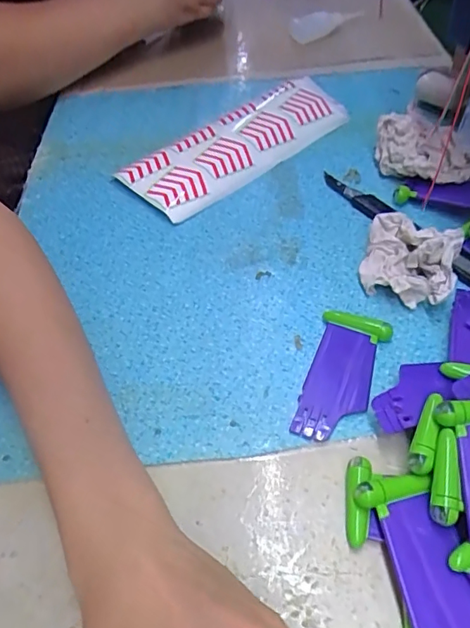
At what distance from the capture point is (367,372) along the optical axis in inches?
12.00

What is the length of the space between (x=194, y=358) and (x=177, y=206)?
5.53 inches

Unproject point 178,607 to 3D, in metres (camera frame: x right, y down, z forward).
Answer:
(-0.022, 0.113, 0.192)

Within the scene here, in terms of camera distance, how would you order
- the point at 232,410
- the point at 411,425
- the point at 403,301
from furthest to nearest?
the point at 403,301
the point at 232,410
the point at 411,425

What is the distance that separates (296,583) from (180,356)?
14.7 centimetres

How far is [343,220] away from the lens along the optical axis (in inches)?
15.45

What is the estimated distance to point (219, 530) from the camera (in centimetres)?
25.6

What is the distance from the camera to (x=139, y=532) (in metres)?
0.219

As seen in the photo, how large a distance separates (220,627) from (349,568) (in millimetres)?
83

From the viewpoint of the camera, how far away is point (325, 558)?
244mm

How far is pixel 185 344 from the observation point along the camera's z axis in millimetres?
330

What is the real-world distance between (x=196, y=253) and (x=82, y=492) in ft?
0.668

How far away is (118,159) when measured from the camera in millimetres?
463

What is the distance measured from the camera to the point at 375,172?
0.428 meters

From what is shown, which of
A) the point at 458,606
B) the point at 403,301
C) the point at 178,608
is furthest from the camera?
the point at 403,301

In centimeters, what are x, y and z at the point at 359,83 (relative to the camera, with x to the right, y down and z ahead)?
(13.1, -24.2, 52.5)

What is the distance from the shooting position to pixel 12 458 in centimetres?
28.4

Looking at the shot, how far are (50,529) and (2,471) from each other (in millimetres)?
47

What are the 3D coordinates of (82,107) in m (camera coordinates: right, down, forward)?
(-0.160, -0.216, 0.523)

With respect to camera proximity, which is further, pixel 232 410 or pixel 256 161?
pixel 256 161

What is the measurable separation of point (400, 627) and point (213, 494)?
0.105 metres

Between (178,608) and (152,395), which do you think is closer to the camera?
(178,608)

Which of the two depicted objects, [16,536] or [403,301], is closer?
[16,536]
